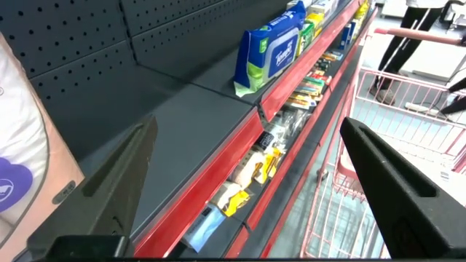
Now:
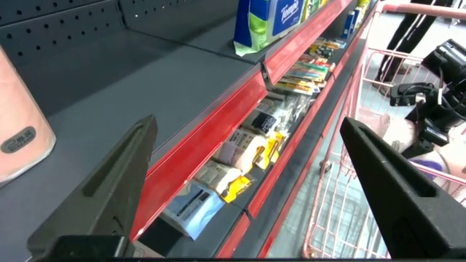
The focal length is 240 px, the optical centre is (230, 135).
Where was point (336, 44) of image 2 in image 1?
[333, 55]
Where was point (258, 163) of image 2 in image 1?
[257, 178]
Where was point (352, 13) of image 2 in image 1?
[349, 26]
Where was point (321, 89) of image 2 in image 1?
[317, 102]
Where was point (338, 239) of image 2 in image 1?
[333, 246]
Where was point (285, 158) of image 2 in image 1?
[283, 170]
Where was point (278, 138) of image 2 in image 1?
[275, 154]
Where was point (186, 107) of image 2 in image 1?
[194, 152]
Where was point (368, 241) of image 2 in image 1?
[361, 248]
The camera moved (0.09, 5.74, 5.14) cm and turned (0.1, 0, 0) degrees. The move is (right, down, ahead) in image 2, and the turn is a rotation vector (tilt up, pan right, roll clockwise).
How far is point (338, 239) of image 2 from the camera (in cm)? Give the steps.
In image 1: (333, 246)
Lens distortion: small
Corrected for the turn = (333, 246) rotated by (-0.1, 0, 0) degrees = (333, 247)
Shift in y = 247 - 239 = 8 px, too small to triangulate
Depth by eye ~ 105.2 cm
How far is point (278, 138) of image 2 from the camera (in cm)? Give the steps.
In image 1: (275, 154)
Lens distortion: small
Corrected for the turn = (275, 154) rotated by (-0.1, 0, 0) degrees = (275, 154)
Shift in y = 154 - 138 = 16 px
Pixels from centre = 154 - 135 = 19 px
Depth = (focal length * move down - pixels from centre * move ahead) / shift = (240 * 5.74 - 19 * 5.14) / 16 = (1377.6 - 97.66) / 16 = 1279.94 / 16 = 80.0 cm
